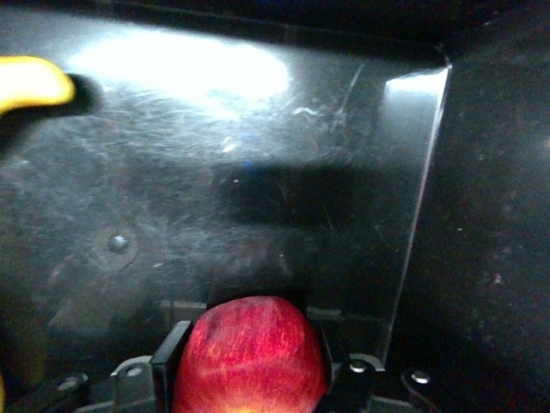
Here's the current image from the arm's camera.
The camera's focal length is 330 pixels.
How far from the camera would you say the red apple is? Tell me briefly. 11.1 cm.
